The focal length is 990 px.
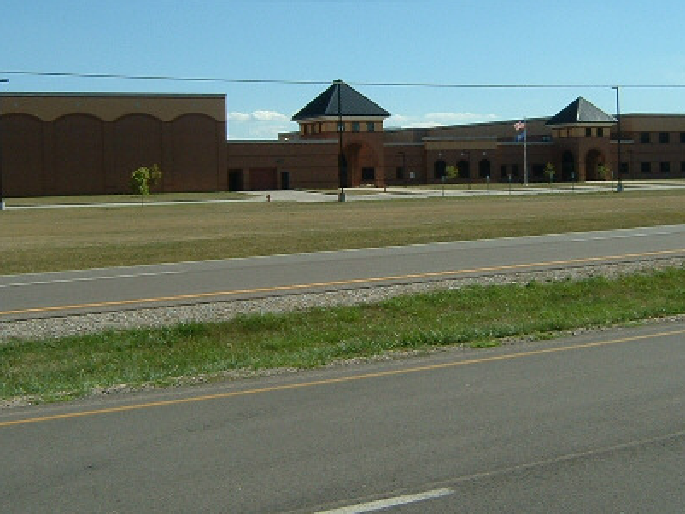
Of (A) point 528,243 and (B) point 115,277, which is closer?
(B) point 115,277

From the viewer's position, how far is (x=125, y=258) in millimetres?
27348

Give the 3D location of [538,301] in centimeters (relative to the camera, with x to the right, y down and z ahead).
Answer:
(378, 85, 1899)

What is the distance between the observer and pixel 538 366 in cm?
1131

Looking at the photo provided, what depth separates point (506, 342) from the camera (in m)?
13.6

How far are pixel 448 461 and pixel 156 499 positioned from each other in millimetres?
2117

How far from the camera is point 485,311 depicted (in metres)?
18.0

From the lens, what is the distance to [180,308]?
58.9ft

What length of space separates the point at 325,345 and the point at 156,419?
5.79m

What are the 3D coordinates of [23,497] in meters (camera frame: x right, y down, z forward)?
(-2.12, 1.59, 6.71)

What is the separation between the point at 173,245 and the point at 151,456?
79.5 feet

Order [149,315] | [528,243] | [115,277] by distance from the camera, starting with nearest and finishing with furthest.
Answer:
[149,315] < [115,277] < [528,243]

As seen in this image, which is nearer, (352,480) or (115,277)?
(352,480)

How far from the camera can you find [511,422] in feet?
27.8

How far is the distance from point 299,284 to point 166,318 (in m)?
4.61

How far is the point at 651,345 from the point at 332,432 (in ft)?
19.3

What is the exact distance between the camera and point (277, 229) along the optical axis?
3907 centimetres

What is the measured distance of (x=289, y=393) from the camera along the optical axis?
10.1 metres

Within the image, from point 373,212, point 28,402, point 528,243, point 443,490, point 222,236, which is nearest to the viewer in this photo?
point 443,490

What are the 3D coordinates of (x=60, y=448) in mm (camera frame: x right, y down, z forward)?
(-2237, 1515, 8004)

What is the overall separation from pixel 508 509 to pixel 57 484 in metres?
3.11

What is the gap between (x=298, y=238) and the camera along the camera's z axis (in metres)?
33.6

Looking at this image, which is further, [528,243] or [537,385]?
[528,243]
